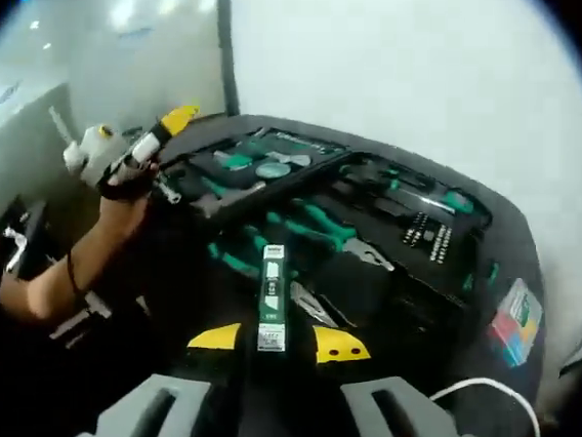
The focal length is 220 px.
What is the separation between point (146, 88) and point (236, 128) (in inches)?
20.15

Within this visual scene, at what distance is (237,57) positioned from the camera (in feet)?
2.656

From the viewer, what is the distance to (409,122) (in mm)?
519

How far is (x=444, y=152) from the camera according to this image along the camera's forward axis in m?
0.482

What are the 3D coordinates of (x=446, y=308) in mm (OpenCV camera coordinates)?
(141, 78, 145)

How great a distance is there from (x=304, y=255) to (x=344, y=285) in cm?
4.8

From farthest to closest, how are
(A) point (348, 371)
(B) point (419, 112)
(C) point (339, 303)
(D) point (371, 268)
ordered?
1. (B) point (419, 112)
2. (D) point (371, 268)
3. (C) point (339, 303)
4. (A) point (348, 371)

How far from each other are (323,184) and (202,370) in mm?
289

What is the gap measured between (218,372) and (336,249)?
0.168m

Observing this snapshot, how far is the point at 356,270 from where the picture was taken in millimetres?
188

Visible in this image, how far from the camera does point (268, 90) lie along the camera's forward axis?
31.88 inches

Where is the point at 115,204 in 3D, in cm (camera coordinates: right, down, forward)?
(-24.2, -2.3, 22.7)

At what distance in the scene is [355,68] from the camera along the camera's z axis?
53.6 cm

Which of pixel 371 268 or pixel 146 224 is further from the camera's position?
pixel 146 224

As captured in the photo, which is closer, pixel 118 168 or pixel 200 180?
pixel 118 168

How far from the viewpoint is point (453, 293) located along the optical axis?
6.12 inches

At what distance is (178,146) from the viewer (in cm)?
52.7

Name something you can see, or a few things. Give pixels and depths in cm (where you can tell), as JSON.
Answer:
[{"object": "dark counter", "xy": [513, 239]}, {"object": "toolbox", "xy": [364, 230], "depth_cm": 23.1}, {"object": "white cable", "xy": [481, 381]}]
